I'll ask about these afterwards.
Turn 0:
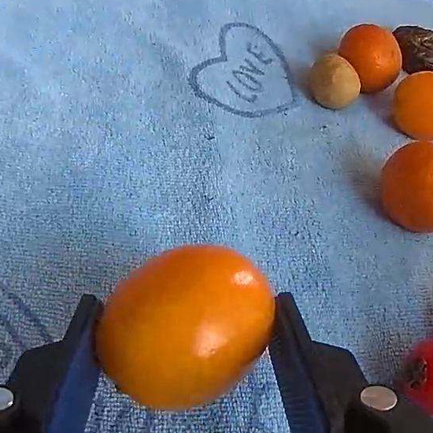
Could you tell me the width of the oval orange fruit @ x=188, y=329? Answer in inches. 1.6 inches
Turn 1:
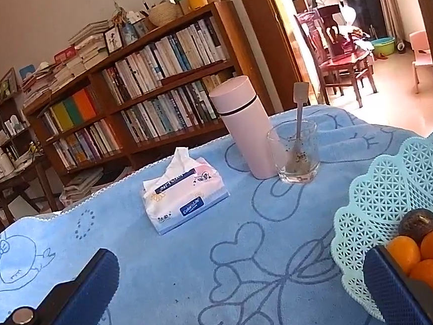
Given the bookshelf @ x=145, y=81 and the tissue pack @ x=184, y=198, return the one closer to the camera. the tissue pack
